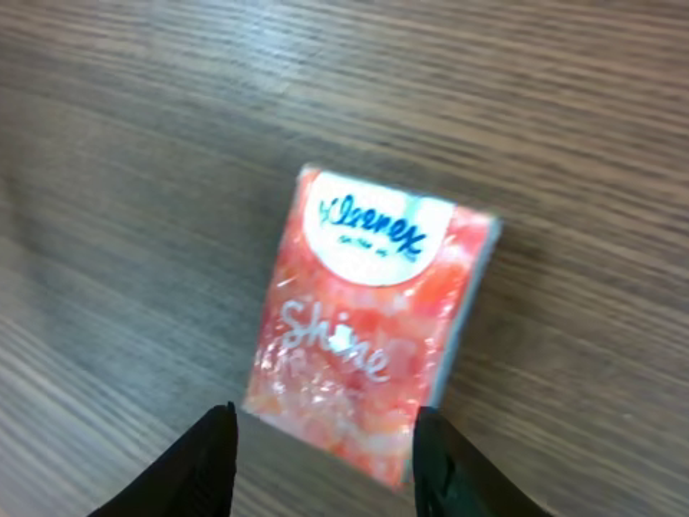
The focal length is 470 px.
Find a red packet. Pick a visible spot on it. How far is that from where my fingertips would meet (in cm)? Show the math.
Where the fingertips would meet: at (323, 428), depth ~ 9.5 cm
Red packet: at (383, 252), depth ~ 11.4 cm
Ahead = object depth - fingertip depth = 11.4 - 9.5 = 1.9 cm
Right of the fingertips ~ 1.5 cm
Down from the fingertips ~ -3.6 cm
Distance = sqrt(ahead**2 + right**2 + down**2) = sqrt(1.9**2 + 1.5**2 + (-3.6)**2) = 4.3 cm
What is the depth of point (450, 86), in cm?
13.7
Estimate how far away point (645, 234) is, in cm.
12.1
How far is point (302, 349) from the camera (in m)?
0.13
